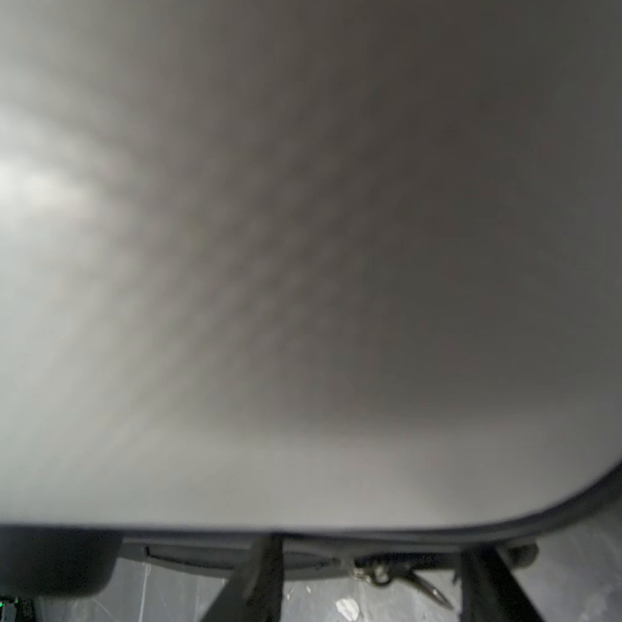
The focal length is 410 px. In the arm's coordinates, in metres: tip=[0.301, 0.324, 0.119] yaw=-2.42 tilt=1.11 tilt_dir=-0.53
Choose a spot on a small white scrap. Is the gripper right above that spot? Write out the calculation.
Small white scrap: at (347, 606)
Spot straight below the gripper: (494, 565)
Gap right in the image ≈ -0.074 m
Gap up in the image ≈ -0.015 m
Image right, in the arm's axes = (cos(yaw), sin(yaw)) = (cos(-2.42), sin(-2.42)) = (-0.751, -0.661)
Image up, in the arm's axes = (-sin(yaw), cos(yaw)) = (0.661, -0.751)
Move = gap right · image right + gap up · image up = -0.074 · (-0.751, -0.661) + (-0.015) · (0.661, -0.751) = (0.046, 0.060) m
New position = tip + move = (0.301, 0.324) + (0.046, 0.060) = (0.347, 0.384) m
Distance to move = √(0.046² + 0.060²) = 0.076 m
Lined up (within 0.02 m)? 0.076 ≥ 0.02, so no
